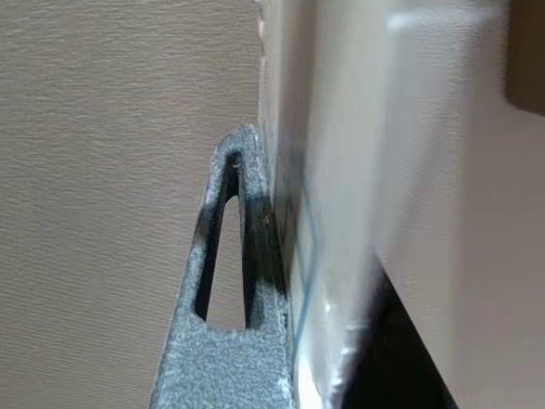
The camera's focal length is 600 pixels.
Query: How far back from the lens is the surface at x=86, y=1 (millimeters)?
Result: I'd say 115 mm.
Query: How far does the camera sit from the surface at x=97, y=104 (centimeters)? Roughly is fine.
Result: I'd estimate 13 cm.
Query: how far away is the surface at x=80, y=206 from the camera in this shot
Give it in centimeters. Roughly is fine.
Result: I'd say 15 cm.
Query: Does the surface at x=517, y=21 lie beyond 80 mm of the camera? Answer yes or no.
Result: yes
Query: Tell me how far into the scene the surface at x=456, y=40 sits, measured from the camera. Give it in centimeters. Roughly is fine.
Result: Close to 16 cm.
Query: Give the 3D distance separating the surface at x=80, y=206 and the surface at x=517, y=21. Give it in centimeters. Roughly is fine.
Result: Looks like 12 cm.
